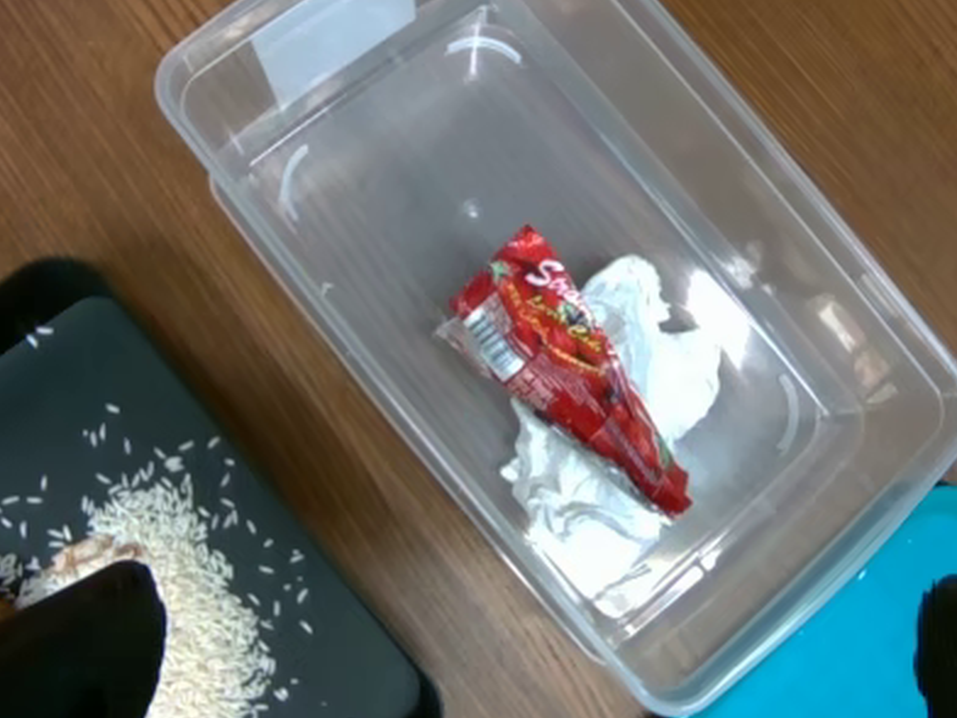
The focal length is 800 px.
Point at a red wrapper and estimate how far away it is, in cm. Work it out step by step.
Location: (523, 328)
Opposite edges: (480, 273), (673, 457)
Span in the image = sqrt((673 - 480)**2 + (457 - 273)**2) = 267 px
True span ~ 11.4 cm
Depth = focal length * true span / span in the image = 800 * 11.4 / 267 = 34.2 cm
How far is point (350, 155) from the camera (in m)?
0.403
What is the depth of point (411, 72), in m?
0.413
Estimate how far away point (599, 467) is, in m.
0.348
